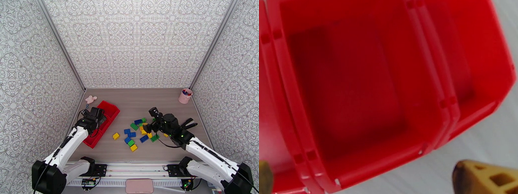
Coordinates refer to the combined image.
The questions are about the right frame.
gripper has to go left to reach the red tray at x=344, y=80?
yes
The red tray at x=344, y=80: still ahead of the fingertips after they advance 10 centimeters in the direction they face?
yes
